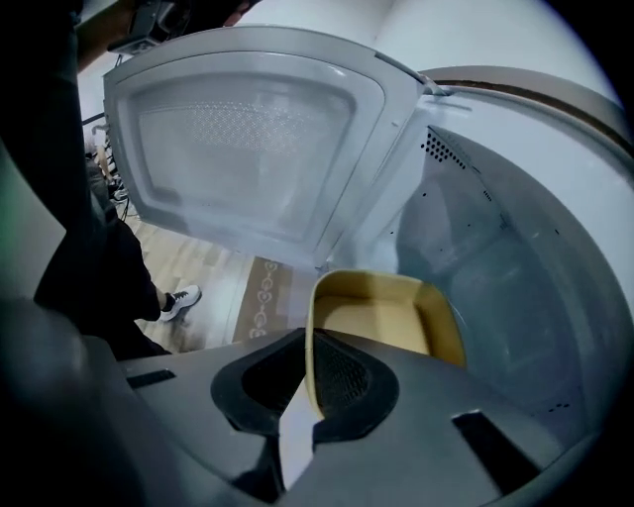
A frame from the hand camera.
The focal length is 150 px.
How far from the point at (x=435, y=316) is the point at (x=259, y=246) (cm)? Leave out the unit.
25.0
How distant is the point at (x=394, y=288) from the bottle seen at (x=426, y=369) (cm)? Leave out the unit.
not visible
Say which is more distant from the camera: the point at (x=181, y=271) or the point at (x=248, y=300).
point at (x=181, y=271)
